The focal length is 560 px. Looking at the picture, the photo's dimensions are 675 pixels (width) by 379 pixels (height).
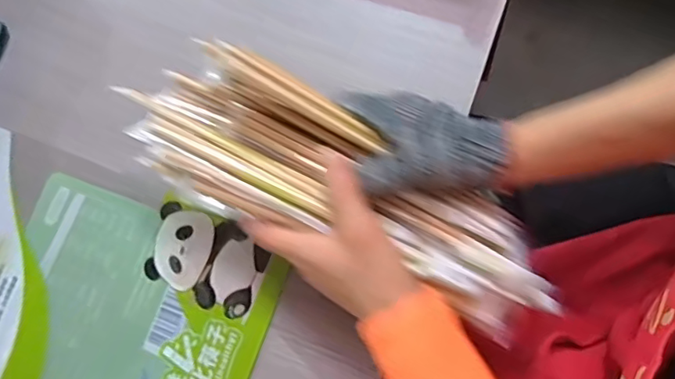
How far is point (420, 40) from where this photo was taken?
1.527 ft

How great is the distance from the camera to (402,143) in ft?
1.19

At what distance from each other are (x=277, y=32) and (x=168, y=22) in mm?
102

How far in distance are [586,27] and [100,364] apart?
0.89 m

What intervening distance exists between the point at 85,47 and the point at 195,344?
285mm

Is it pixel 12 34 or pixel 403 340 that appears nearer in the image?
pixel 403 340

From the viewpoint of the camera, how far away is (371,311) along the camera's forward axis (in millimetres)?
339

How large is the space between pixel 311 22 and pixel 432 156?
196 mm

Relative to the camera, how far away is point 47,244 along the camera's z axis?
18.66 inches

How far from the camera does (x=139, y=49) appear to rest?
1.668ft

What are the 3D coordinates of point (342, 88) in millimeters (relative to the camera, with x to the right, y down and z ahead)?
(4, -84, 469)

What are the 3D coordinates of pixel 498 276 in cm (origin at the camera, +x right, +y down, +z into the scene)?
(10.7, 5.8, 37.3)

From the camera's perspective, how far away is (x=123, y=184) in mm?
482

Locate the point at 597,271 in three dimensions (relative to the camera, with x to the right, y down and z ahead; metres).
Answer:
(0.214, 0.068, 0.459)

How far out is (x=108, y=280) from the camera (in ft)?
1.52

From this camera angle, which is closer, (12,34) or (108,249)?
(108,249)

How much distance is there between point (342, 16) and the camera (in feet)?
1.57

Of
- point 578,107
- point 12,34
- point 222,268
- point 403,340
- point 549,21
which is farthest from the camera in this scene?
point 549,21

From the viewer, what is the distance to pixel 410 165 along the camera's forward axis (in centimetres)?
35.3

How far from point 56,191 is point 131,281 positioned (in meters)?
0.10

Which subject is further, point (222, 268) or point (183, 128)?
point (222, 268)

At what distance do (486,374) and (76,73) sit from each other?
42.5cm

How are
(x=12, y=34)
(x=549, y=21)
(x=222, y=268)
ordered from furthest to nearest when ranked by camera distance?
(x=549, y=21) → (x=12, y=34) → (x=222, y=268)
